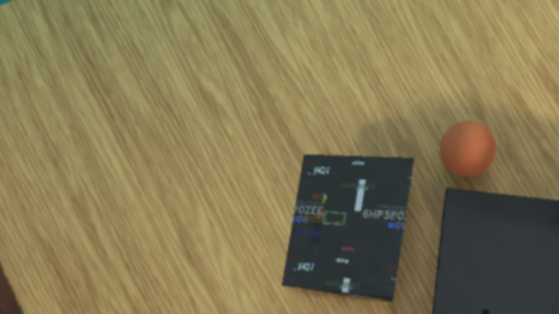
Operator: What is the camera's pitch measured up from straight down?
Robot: 17°
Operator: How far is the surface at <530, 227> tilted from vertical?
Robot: 90°
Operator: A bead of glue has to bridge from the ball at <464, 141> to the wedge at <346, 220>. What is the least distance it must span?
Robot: 0.8 inches
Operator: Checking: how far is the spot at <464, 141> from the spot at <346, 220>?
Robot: 3.9 inches
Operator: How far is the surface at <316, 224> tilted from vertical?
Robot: 67°
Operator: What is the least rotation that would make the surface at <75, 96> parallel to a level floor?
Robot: 0°
